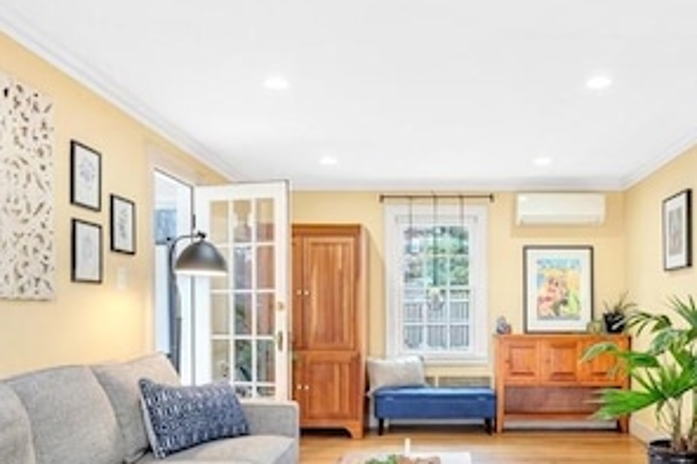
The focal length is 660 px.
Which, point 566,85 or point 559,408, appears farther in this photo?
point 559,408

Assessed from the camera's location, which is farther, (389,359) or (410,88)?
(389,359)

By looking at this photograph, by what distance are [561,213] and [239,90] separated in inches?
136

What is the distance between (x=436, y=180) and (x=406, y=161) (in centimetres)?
81

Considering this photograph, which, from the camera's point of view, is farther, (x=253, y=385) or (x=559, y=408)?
(x=559, y=408)

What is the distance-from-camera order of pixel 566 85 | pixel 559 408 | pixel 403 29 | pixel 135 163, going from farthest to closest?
pixel 559 408, pixel 135 163, pixel 566 85, pixel 403 29

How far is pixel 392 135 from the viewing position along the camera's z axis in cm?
471

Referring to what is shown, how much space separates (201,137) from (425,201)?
242cm

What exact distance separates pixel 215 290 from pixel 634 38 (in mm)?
3402

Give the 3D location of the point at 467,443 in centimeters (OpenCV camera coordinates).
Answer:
(102, 181, 540)

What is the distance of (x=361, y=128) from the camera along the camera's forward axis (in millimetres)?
4564

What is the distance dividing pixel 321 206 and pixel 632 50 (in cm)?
395

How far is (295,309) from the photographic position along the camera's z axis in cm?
613

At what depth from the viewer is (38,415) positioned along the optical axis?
8.50 feet

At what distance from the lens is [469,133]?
4.61 meters

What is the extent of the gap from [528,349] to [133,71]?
4019mm

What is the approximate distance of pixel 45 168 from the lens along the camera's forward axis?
3361 millimetres

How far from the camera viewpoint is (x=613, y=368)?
5764 millimetres

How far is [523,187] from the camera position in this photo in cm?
629

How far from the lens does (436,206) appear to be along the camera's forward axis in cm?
654

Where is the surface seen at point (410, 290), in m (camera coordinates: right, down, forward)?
(0.65, 0.60, 6.56)

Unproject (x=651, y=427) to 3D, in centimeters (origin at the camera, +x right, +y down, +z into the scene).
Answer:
(259, 166, 524)

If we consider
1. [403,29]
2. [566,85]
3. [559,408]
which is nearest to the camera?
[403,29]
